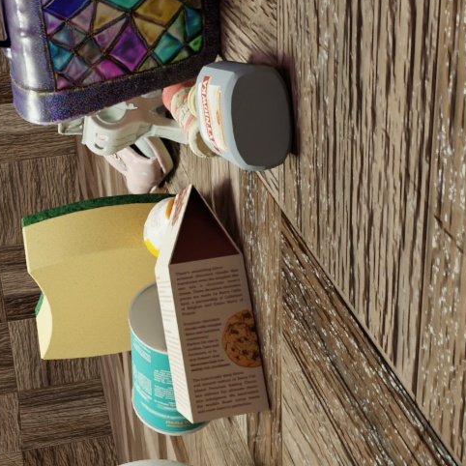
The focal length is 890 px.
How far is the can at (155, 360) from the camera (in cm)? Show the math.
Edges: (138, 291), (188, 432)
Actual size ~ 16.1 cm
Apparent size = sqrt((188 - 138)**2 + (432 - 291)**2) = 150 px
Depth = focal length * actual size / apparent size = 890 * 16.1 / 150 = 95.5 cm
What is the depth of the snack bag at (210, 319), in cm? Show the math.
Edges: (186, 186), (225, 417)
Actual size ~ 22.1 cm
Apparent size = sqrt((225 - 186)**2 + (417 - 186)**2) = 234 px
Depth = focal length * actual size / apparent size = 890 * 22.1 / 234 = 84.1 cm
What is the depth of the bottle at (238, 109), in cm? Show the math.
Edges: (244, 63), (244, 170)
Actual size ~ 8.1 cm
Apparent size = 170 - 63 = 107 px
Depth = focal length * actual size / apparent size = 890 * 8.1 / 107 = 67.4 cm
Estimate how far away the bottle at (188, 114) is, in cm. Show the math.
Edges: (179, 83), (201, 157)
Actual size ~ 7.2 cm
Apparent size = sqrt((201 - 179)**2 + (157 - 83)**2) = 77 px
Depth = focal length * actual size / apparent size = 890 * 7.2 / 77 = 83.2 cm
